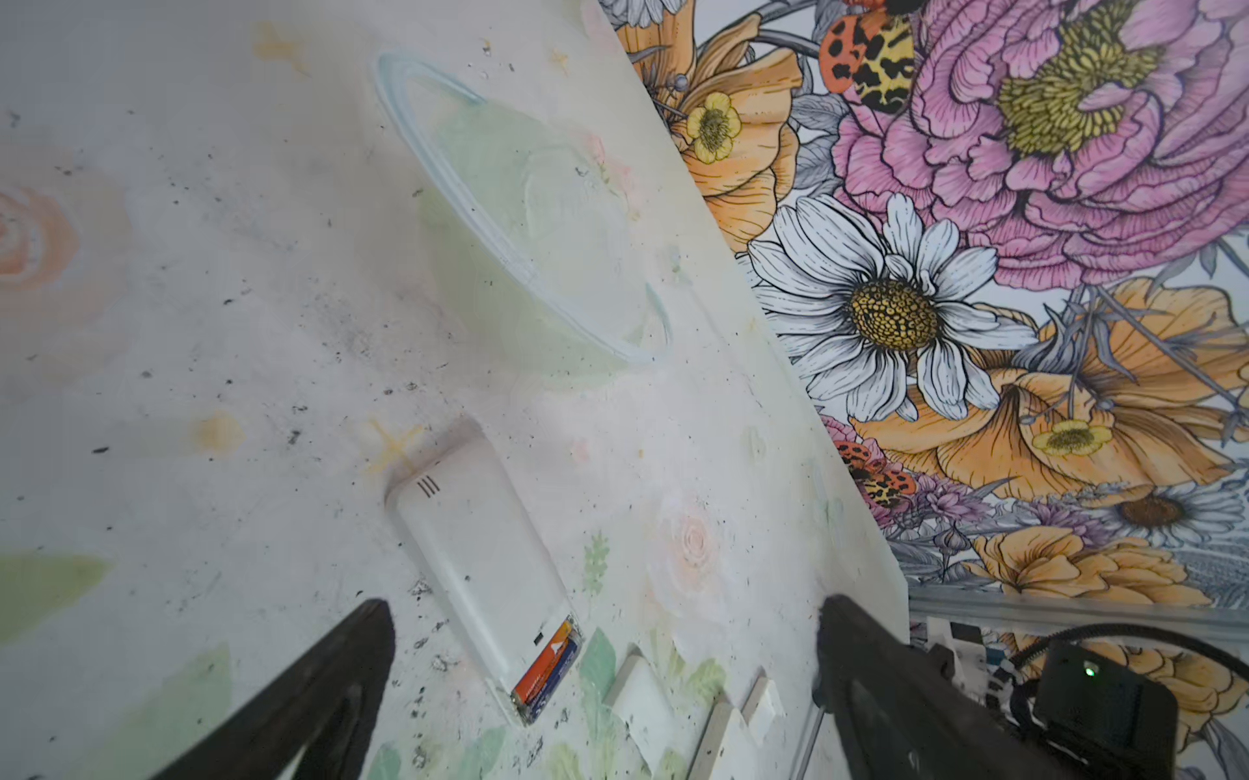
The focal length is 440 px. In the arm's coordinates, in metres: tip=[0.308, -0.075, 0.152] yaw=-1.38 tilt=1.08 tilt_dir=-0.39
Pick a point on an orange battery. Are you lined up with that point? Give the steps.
Orange battery: at (531, 684)
Where the gripper would land if lowered vertically: (362, 594)
Error right in the picture ≈ 0.080 m
Error up in the picture ≈ -0.041 m
Picture right, in the arm's axes = (cos(yaw), sin(yaw)) = (cos(-1.38), sin(-1.38)) = (0.190, -0.982)
Picture up, in the arm's axes = (-sin(yaw), cos(yaw)) = (0.982, 0.190)
Move = error right × picture right + error up × picture up = 0.080 × (0.190, -0.982) + (-0.041) × (0.982, 0.190) = (-0.025, -0.086) m
Target = tip + move = (0.308, -0.075) + (-0.025, -0.086) = (0.283, -0.161) m
Length of the move = √((-0.025)² + (-0.086)²) = 0.090 m
Lined up (within 0.02 m)? 0.090 ≥ 0.02, so no
